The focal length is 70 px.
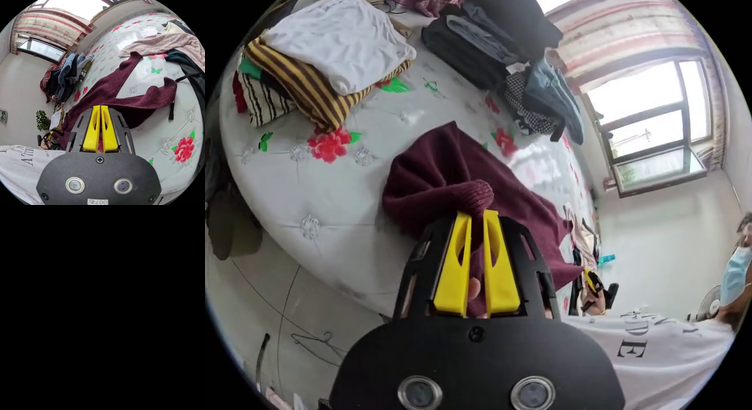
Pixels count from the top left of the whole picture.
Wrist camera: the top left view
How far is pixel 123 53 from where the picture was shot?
34.1cm

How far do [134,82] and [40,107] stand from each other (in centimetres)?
169.9

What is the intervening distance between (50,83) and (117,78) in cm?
85.5

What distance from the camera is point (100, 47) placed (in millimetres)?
712

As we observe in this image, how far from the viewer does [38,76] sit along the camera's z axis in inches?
44.67

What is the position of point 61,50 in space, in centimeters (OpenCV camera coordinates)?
(-104.5, -140.8, 128.5)

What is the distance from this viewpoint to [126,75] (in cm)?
29.2

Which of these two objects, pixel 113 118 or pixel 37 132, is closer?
pixel 113 118

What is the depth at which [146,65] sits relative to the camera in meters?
0.235

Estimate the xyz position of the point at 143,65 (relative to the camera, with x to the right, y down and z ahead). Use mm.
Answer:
(181, -159, 244)

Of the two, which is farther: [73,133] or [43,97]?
[43,97]

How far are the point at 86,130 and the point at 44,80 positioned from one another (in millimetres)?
1622

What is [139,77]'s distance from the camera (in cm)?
24.7

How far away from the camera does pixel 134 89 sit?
247 mm

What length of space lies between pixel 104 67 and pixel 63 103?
85.1cm

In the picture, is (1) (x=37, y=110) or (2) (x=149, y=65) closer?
(2) (x=149, y=65)

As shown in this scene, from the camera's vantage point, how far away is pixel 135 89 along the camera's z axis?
24.1 cm
